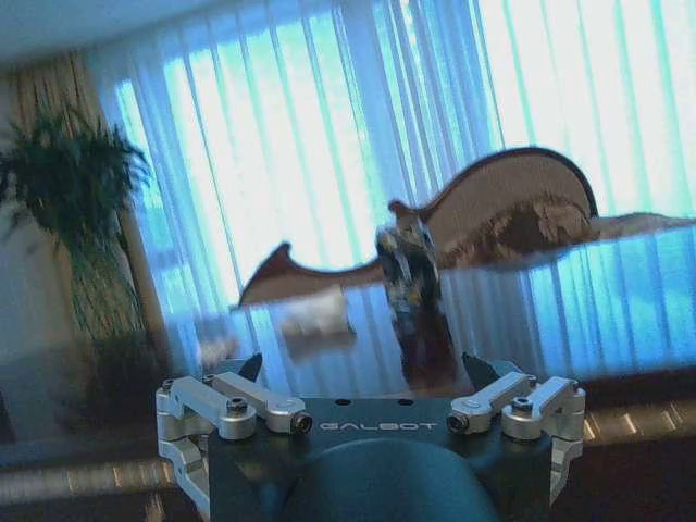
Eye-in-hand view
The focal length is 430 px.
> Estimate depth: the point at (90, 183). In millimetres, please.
~1925 mm
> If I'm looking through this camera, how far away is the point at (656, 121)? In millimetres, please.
~2182 mm
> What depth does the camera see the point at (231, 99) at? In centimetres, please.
~253.4 cm
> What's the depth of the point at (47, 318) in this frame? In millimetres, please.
~2564 mm
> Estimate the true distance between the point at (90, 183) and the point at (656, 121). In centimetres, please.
~280.9 cm
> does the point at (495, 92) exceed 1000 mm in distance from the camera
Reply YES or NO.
YES
